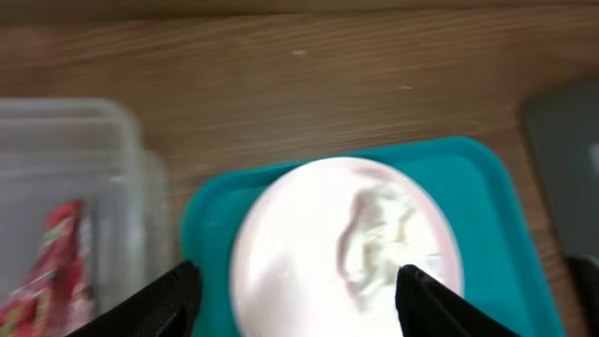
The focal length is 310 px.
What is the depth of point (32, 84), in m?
0.266
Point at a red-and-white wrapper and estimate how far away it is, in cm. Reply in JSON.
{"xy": [56, 271], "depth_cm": 20.3}
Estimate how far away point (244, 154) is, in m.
0.278
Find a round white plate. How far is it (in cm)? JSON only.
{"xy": [280, 271], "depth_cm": 25.2}
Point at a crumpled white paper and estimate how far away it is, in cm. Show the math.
Position in the image: (380, 233)
Edges: (343, 263), (430, 226)
Apparent size = sqrt((430 - 343)**2 + (263 - 226)**2) = 95 px
Actual size ~ 8.4 cm
Distance from the camera = focal length * actual size / apparent size = 310 * 8.4 / 95 = 27.4 cm
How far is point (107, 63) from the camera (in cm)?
28.1
